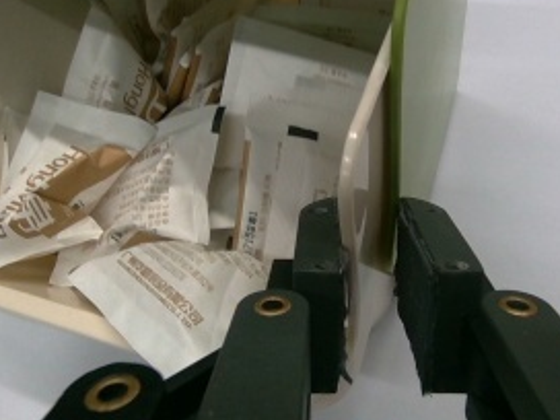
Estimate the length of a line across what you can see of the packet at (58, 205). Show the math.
Physical size ≈ 2.6 cm
Opposite edges: (11, 180), (98, 226)
Apparent size = √((98 − 11)² + (226 − 180)²) = 98 px
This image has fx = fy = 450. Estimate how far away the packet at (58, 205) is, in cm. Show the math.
Distance = focal length × physical size / apparent size = 450 × 2.6 / 98 = 11.9 cm
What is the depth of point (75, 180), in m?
0.125
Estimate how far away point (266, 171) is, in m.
0.121
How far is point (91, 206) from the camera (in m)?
0.133
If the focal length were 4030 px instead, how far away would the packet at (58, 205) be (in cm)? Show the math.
Distance = focal length × physical size / apparent size = 4030 × 2.6 / 98 = 106.9 cm
